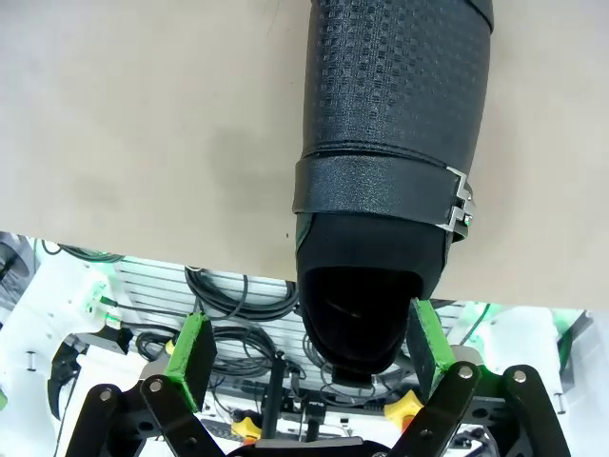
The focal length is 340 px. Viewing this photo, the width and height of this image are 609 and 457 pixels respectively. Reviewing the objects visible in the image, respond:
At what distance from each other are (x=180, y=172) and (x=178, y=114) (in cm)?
4.5

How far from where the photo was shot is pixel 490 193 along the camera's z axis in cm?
20.2

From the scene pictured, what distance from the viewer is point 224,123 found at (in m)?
0.20

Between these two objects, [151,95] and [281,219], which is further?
[281,219]

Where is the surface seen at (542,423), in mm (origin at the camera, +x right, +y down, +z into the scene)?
(62, 49, 66)

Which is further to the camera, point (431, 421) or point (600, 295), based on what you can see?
point (600, 295)

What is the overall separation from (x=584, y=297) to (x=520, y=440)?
10.83 inches

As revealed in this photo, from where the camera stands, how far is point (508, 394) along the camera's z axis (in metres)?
0.08

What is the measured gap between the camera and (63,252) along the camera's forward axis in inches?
20.97

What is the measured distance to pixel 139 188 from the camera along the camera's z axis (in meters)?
0.24

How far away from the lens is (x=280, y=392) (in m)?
0.55

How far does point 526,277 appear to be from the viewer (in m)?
0.24

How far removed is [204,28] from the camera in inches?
6.31

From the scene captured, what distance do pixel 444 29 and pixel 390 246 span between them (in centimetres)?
8.7

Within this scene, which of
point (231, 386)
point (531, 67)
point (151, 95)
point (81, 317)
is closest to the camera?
point (531, 67)

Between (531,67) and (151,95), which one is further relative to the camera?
(151,95)

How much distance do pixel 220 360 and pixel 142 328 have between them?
0.627 ft

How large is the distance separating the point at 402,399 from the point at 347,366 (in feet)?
1.89

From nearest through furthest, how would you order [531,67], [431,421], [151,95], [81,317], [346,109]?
1. [431,421]
2. [346,109]
3. [531,67]
4. [151,95]
5. [81,317]

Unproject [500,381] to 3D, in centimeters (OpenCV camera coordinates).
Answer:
(6.0, 4.4, 8.8)

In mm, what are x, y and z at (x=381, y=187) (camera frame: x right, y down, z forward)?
(26, -18, 116)

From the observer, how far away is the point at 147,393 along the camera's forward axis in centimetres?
8.6

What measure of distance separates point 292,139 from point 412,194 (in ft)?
0.34
